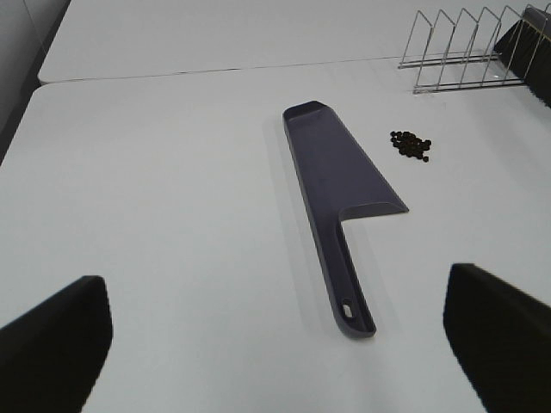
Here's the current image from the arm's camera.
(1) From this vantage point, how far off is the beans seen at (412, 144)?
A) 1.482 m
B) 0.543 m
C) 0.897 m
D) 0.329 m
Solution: B
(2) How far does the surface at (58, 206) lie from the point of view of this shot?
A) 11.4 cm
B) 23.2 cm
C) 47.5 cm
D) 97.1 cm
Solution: C
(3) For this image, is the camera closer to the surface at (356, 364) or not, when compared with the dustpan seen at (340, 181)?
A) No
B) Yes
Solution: B
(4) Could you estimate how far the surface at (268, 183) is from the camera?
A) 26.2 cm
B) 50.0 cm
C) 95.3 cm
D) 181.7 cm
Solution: B
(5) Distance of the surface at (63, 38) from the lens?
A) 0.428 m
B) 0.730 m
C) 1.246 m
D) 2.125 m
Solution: B
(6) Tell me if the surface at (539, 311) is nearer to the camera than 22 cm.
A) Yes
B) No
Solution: A
